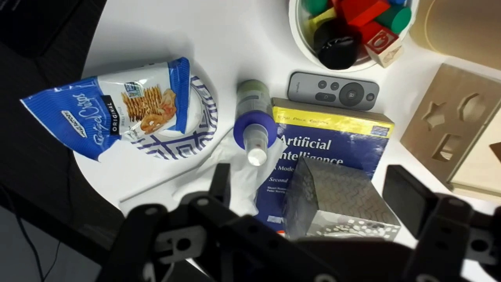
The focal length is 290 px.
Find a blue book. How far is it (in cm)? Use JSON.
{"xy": [339, 136], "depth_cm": 43.4}
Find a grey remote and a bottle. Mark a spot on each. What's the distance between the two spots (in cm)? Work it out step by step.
Grey remote: pixel (324, 90), depth ≈ 43.6 cm
Bottle: pixel (255, 129), depth ≈ 30.3 cm
Offset in the image plane ≈ 12.4 cm
Depth offset = 43.6 − 30.3 = 13.3 cm
Distance = √(offset in the image plane² + depth offset²) = √(12.4² + 13.3²) = 18.2 cm
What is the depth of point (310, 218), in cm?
35.2
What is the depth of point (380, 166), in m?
0.513
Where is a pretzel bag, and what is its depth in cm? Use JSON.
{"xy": [124, 105], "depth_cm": 37.9}
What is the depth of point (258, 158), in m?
0.282
